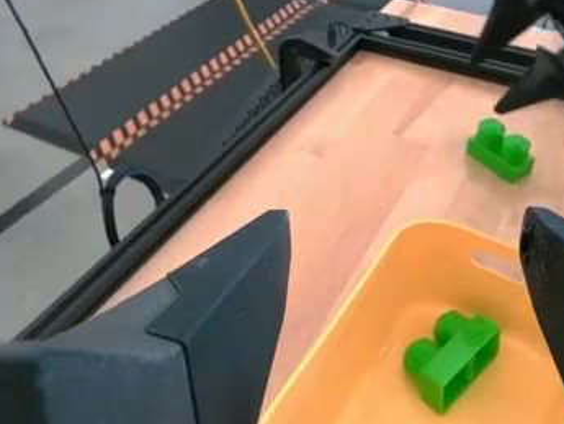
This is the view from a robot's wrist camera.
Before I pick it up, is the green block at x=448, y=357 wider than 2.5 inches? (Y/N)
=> N.
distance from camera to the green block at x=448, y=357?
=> Around 34.6 centimeters.
